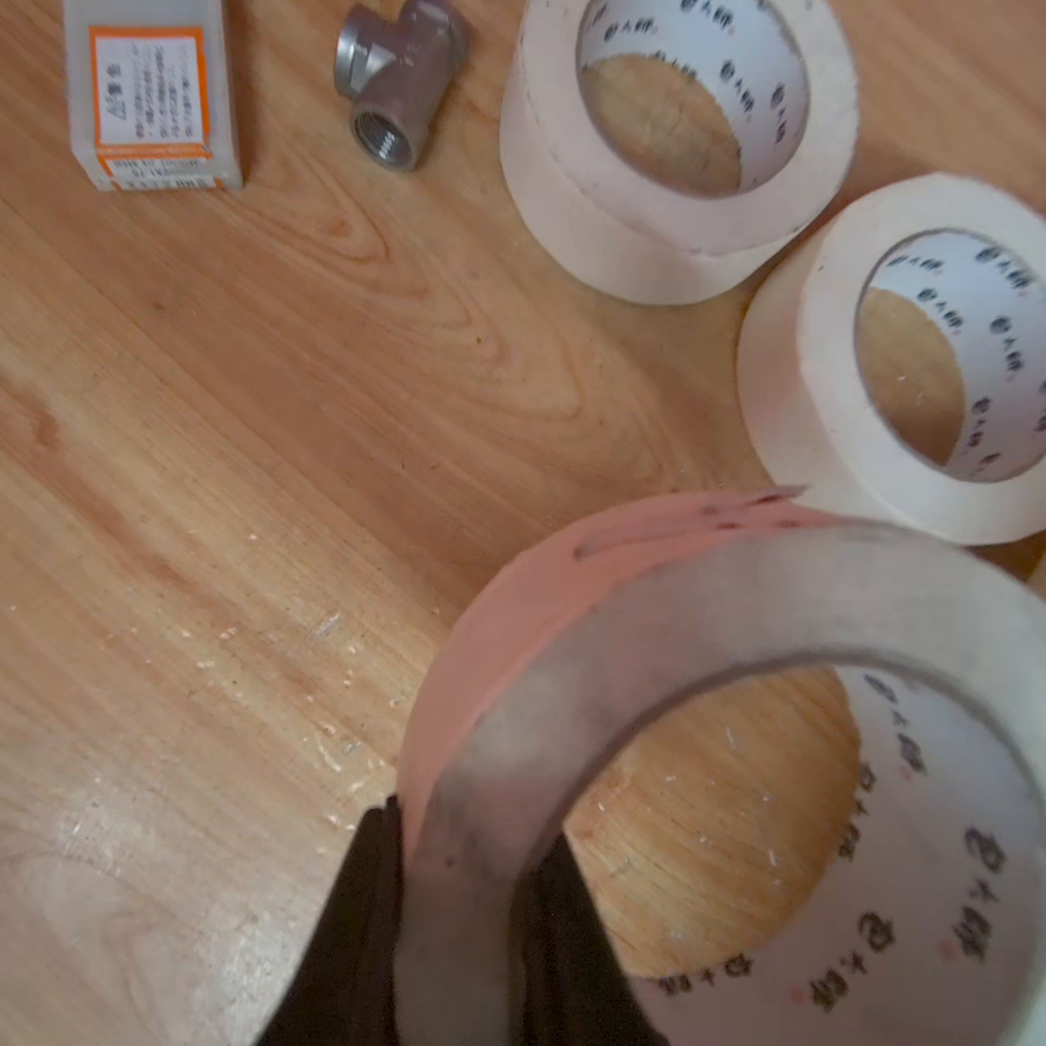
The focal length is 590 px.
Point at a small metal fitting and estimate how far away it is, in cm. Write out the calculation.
Location: (396, 59)
Edges: (337, 48), (442, 96)
Span in pixels = sqrt((442 - 337)^2 + (96 - 48)^2) = 115 px
Real span ≈ 3.6 cm
Distance from the camera = focal length * real span / span in pixels = 590 * 3.6 / 115 = 18.5 cm
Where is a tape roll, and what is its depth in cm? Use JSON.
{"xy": [657, 245], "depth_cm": 18.4}
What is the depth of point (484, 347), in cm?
20.8
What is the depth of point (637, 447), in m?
0.211
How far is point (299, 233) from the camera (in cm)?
20.4
